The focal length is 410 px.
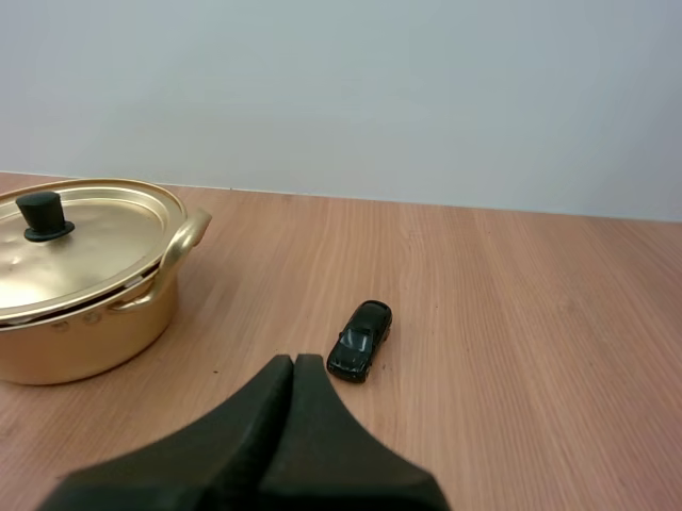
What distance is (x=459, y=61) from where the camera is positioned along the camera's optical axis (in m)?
0.394

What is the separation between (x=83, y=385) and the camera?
26.0cm

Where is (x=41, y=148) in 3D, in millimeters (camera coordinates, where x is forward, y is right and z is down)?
(498, -369, -136)

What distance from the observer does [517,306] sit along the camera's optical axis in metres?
0.339

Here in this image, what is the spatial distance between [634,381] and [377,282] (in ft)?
0.647

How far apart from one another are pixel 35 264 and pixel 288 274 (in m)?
0.182

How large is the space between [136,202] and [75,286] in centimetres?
10.7

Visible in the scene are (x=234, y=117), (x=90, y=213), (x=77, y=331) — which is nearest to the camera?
(x=77, y=331)

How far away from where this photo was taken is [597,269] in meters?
0.385

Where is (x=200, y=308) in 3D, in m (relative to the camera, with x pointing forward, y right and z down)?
(0.324, -0.112, 0.038)

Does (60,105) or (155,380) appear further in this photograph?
(60,105)

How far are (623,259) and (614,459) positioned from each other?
0.238m

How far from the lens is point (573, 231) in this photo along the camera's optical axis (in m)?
0.443

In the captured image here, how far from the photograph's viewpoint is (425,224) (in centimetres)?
44.4

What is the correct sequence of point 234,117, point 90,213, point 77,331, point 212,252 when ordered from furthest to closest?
point 234,117 → point 212,252 → point 90,213 → point 77,331

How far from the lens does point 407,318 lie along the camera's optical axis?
1.057 ft

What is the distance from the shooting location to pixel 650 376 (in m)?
0.282

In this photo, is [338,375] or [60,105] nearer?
[338,375]

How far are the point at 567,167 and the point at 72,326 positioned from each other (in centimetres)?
46.8

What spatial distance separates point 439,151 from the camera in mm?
448

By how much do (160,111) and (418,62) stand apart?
11.12 inches

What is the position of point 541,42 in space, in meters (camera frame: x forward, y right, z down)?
(0.377, 0.183, -0.201)
